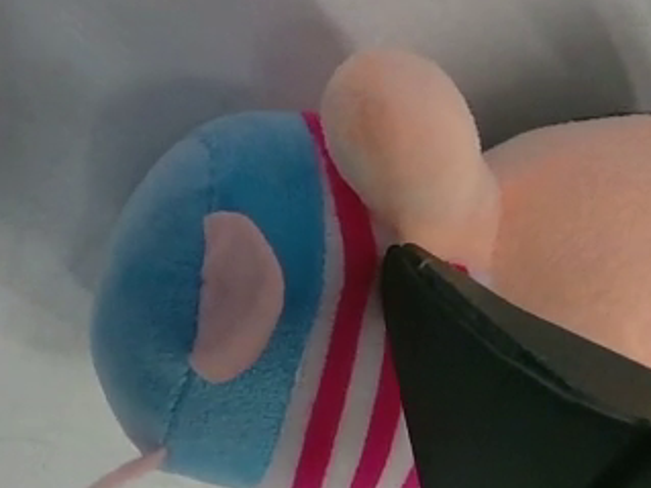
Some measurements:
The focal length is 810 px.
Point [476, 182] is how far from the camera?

around 140 mm

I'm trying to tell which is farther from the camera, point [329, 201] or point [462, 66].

point [462, 66]

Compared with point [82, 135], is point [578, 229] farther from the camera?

no

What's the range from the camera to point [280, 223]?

around 142 mm

